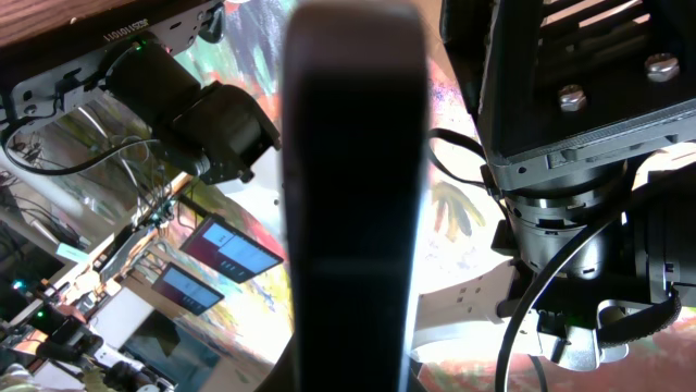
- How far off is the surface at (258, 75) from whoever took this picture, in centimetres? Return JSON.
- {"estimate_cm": 100.5}
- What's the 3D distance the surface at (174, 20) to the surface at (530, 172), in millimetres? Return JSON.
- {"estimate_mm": 357}
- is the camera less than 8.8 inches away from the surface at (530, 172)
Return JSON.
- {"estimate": true}
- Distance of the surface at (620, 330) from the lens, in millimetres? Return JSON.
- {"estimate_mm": 203}
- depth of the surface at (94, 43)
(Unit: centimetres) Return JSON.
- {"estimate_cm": 27.7}
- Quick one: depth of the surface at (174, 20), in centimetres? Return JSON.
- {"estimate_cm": 34.2}
